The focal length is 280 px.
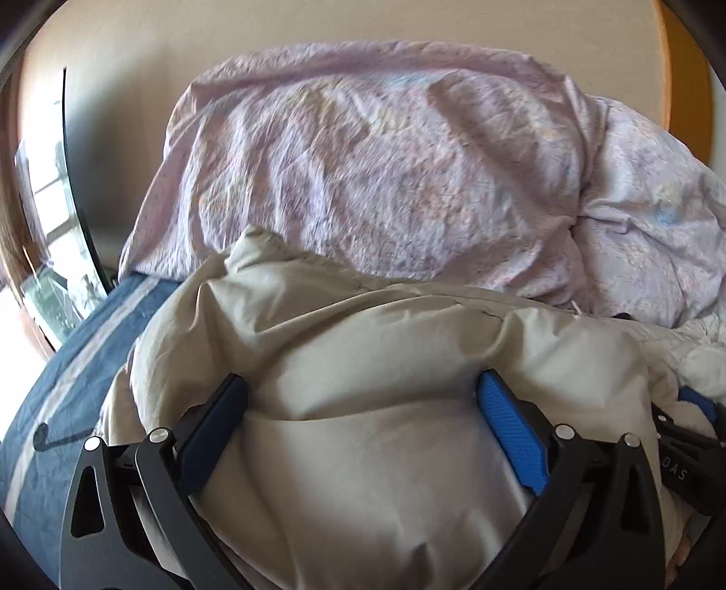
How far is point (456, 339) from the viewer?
0.359 ft

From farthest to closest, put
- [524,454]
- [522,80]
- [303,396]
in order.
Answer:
[522,80], [303,396], [524,454]

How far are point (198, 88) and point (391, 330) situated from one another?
0.396m

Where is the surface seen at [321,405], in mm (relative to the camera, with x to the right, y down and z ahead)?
(-16, 45, 105)

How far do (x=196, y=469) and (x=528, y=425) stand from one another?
0.347ft

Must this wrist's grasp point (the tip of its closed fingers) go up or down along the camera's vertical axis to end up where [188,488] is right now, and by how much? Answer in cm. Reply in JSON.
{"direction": "down", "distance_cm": 2.2}

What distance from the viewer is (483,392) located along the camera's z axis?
10.4 cm

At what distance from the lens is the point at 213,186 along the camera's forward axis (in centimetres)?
24.4

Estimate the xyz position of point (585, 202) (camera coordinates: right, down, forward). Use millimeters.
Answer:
(258, -106, 232)

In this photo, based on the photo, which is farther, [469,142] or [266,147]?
[266,147]

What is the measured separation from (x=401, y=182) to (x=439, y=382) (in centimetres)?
16.2

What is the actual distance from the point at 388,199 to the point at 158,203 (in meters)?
0.294

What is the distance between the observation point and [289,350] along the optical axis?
11.9 cm

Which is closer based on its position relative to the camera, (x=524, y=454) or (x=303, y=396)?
(x=524, y=454)

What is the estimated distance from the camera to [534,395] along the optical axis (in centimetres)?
10.6

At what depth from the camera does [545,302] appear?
0.711ft

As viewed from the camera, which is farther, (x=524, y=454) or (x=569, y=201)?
(x=569, y=201)

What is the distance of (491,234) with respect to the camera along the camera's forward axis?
0.202m

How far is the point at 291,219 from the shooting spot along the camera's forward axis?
23.2cm

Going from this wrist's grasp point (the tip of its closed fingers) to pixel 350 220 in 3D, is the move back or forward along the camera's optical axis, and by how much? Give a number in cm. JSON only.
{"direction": "forward", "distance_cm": 9.2}

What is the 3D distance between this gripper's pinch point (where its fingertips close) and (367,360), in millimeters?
26

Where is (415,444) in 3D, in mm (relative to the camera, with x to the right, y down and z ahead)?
(20, 58, 95)

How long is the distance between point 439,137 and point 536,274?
0.474 ft

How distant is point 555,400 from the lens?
0.100 meters

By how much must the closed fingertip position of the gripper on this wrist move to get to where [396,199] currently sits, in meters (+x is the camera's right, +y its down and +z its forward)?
(0.027, -0.110, 0.081)

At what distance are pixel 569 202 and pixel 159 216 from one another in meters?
0.489

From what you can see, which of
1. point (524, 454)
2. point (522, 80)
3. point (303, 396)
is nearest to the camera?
point (524, 454)
